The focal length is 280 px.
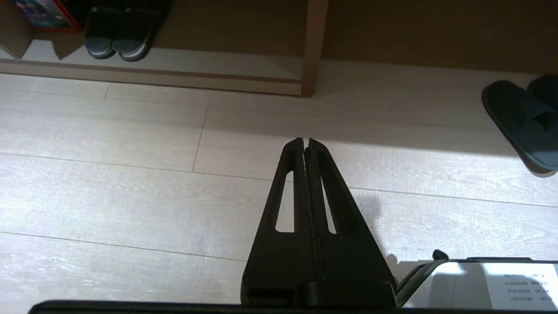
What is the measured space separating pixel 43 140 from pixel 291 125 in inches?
27.01

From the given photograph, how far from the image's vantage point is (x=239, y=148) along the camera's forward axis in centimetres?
75.4

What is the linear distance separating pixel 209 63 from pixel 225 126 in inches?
6.76

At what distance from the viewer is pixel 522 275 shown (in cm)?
39.7

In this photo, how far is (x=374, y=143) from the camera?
74.5 centimetres

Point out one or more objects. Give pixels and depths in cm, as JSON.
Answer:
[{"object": "slippers", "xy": [523, 122], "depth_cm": 69.9}]

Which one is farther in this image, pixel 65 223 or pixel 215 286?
pixel 65 223

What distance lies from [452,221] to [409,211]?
101 millimetres

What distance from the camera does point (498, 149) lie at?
2.384ft

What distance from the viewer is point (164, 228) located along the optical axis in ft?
2.25

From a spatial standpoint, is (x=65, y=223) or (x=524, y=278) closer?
(x=524, y=278)

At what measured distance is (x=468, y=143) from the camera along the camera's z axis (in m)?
0.73

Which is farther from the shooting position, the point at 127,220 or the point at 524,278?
the point at 127,220

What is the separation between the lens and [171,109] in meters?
0.80

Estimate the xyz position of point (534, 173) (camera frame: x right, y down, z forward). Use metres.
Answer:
(0.638, 0.034, 0.701)

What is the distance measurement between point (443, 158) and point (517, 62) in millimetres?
402

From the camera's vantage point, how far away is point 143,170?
0.74 m

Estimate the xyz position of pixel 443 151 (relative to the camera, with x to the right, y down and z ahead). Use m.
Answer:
(0.425, -0.022, 0.730)
